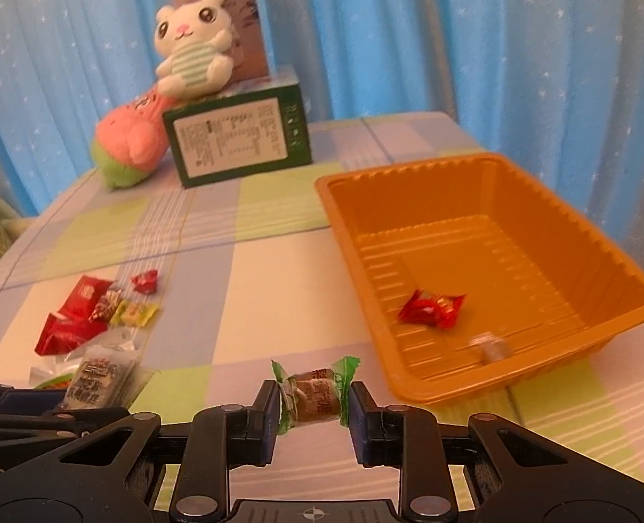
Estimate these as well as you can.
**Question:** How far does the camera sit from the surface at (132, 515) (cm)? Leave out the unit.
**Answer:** 4.7

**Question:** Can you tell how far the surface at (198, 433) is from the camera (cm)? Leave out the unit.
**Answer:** 7.8

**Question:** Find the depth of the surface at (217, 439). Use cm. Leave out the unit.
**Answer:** 7.5

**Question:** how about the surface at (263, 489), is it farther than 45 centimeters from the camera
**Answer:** no

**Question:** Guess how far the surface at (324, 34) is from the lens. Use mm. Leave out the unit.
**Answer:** 731

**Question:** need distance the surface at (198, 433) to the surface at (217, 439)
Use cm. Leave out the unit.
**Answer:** 0.6

